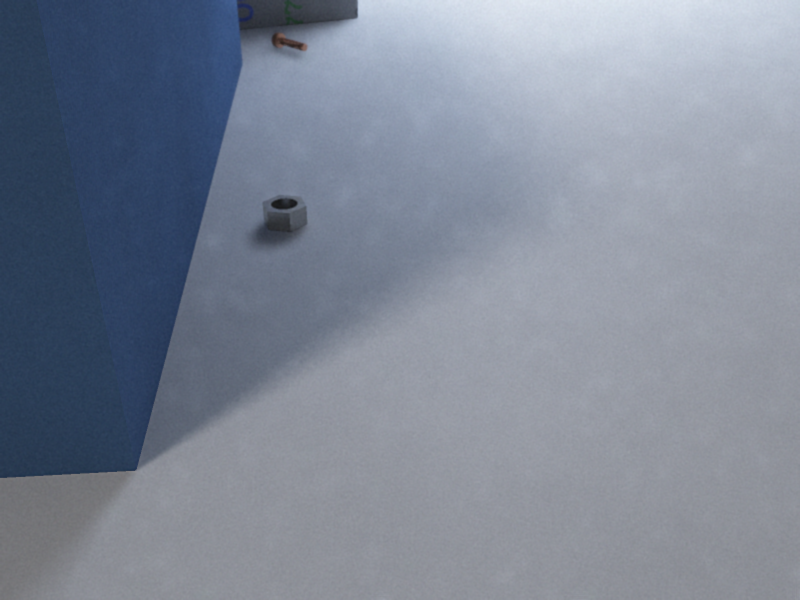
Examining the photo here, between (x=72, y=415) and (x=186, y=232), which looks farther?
(x=186, y=232)

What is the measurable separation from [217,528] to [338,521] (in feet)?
0.08

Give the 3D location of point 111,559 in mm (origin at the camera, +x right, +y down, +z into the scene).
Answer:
(-54, 48, 160)

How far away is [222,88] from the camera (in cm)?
35.0

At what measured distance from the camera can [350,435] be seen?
19.0 cm

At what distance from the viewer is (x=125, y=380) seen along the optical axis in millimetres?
174

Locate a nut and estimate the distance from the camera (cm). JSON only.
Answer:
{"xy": [285, 213], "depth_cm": 27.1}

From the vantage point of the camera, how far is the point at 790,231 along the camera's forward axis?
275 mm

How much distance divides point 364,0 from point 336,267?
0.36 m

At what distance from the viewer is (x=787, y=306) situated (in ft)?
0.78

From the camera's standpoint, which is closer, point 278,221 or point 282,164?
point 278,221

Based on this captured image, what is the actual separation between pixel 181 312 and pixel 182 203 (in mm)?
35

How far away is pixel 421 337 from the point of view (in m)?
0.22

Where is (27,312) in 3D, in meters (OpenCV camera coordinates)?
(-0.069, 0.002, 0.158)

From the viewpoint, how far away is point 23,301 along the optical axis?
0.515 ft

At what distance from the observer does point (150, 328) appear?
0.653 feet

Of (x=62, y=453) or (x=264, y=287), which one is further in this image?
(x=264, y=287)

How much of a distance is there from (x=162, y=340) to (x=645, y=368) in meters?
0.12
